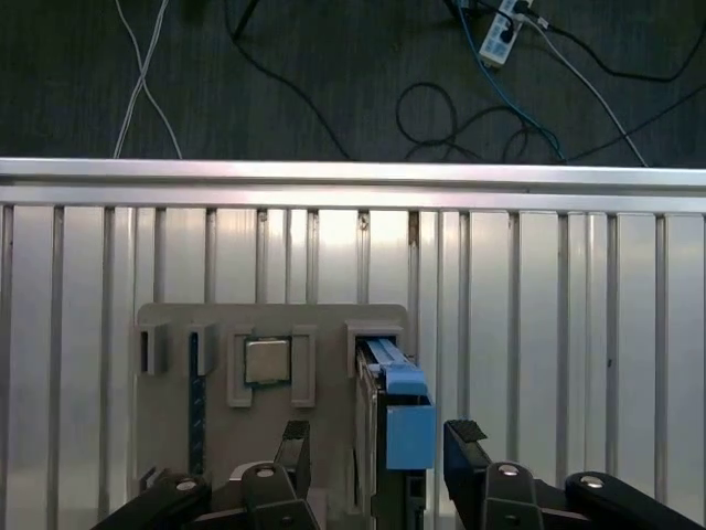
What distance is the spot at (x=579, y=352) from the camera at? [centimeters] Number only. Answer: 34.8
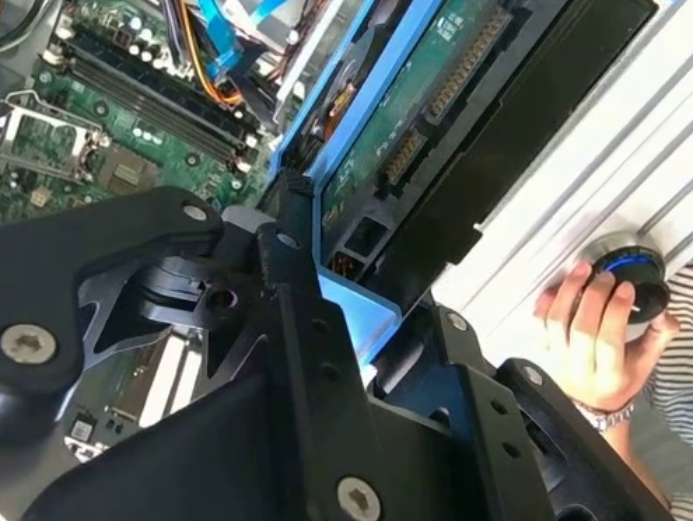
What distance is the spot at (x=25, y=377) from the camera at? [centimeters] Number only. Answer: 6.0
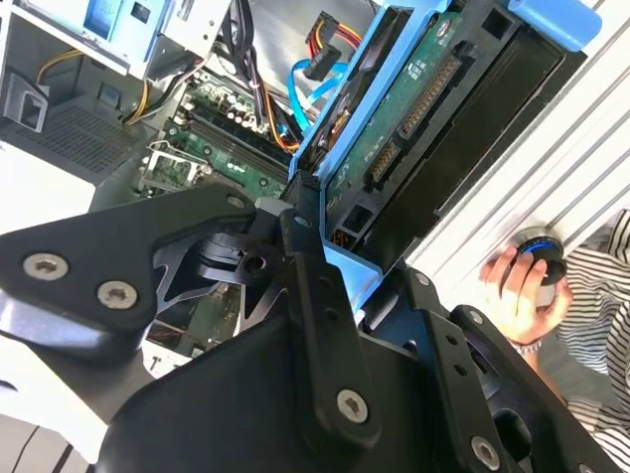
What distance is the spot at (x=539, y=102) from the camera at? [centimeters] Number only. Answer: 10.0
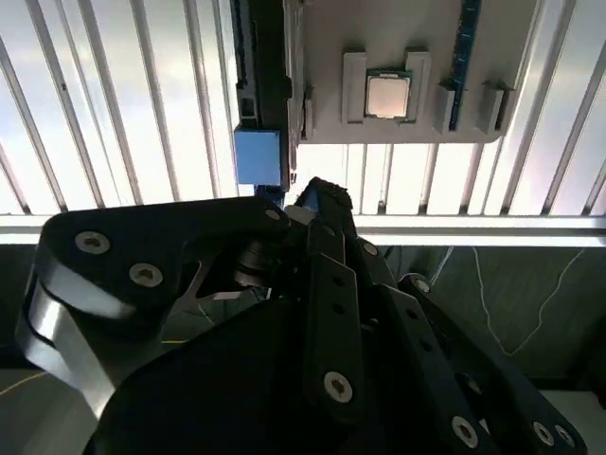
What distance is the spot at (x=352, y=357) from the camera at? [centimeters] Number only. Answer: 7.2
